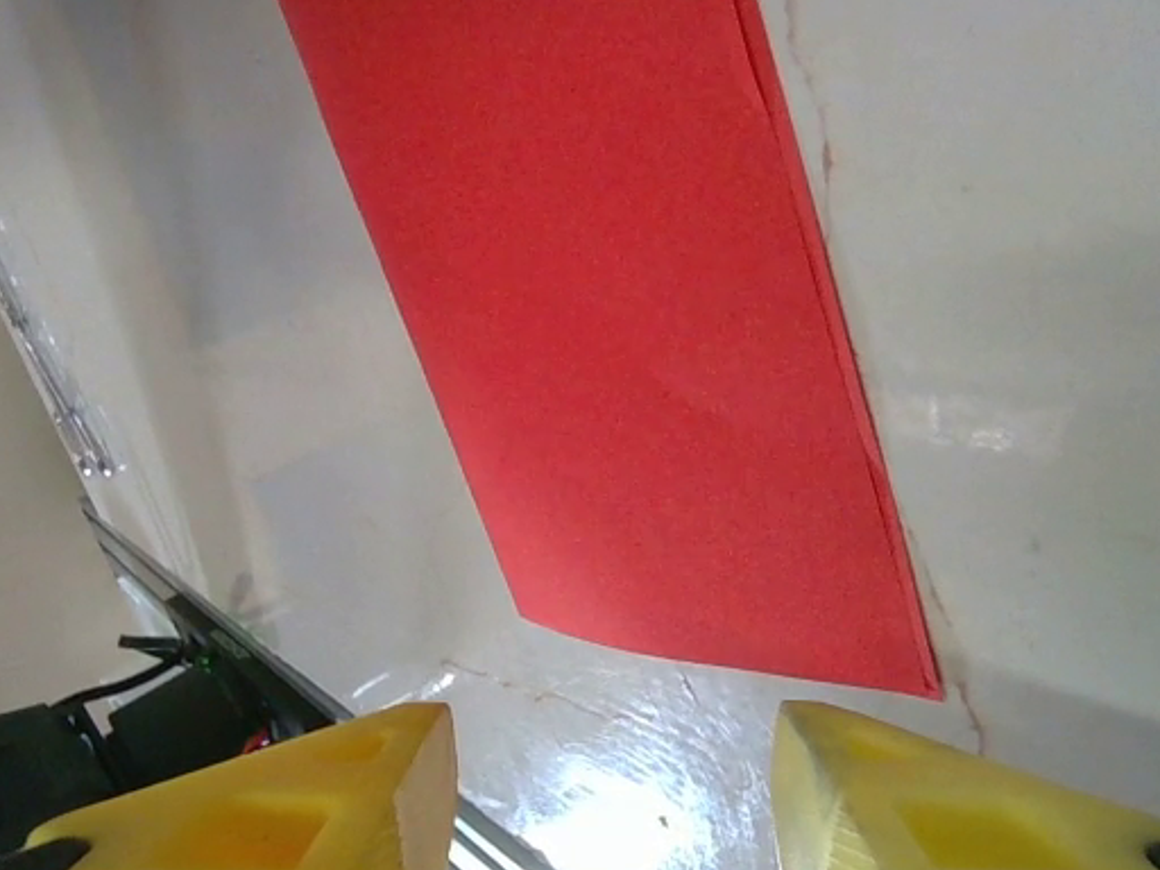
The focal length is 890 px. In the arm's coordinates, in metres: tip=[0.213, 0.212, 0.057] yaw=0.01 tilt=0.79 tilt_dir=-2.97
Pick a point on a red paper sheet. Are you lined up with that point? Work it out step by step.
Red paper sheet: at (540, 64)
Spot straight below the gripper: (856, 543)
Gap right in the picture ≈ -0.060 m
Gap up in the picture ≈ 0.054 m
Picture right, in the arm's axes = (cos(yaw), sin(yaw)) = (cos(0.01), sin(0.01)) = (1.000, 0.010)
Picture up, in the arm's axes = (-sin(yaw), cos(yaw)) = (-0.010, 1.000)
Move = gap right · picture right + gap up · picture up = -0.060 · (1.000, 0.010) + 0.054 · (-0.010, 1.000) = (-0.061, 0.053) m
Goal = tip + move = (0.213, 0.212) + (-0.061, 0.053) = (0.152, 0.265) m
Distance to move = √((-0.061)² + 0.053²) = 0.081 m
Lined up (within 0.02 m)? 0.081 ≥ 0.02, so no
